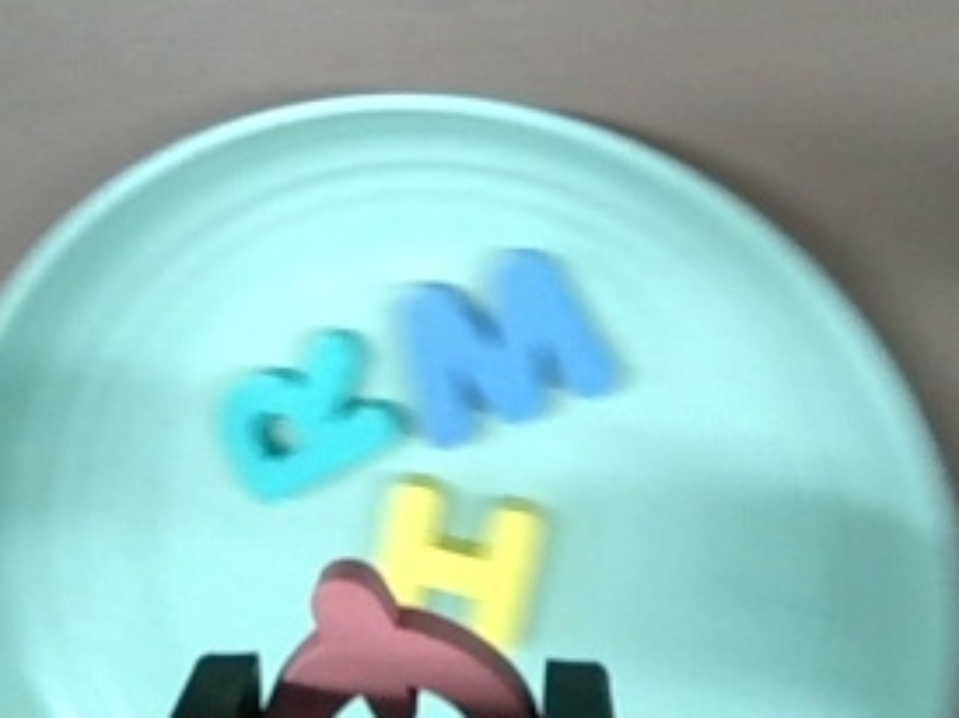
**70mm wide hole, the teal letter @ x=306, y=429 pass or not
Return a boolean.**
True

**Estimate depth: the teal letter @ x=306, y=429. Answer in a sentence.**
The teal letter @ x=306, y=429 is at a depth of 273mm.

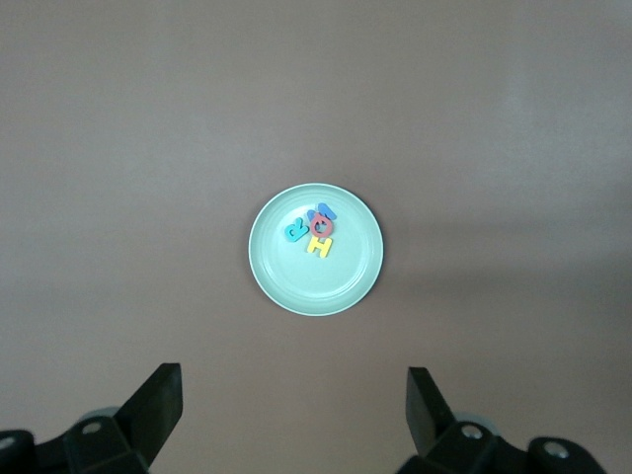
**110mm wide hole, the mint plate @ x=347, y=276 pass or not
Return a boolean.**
False

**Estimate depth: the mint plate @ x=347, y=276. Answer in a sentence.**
The mint plate @ x=347, y=276 is at a depth of 591mm.

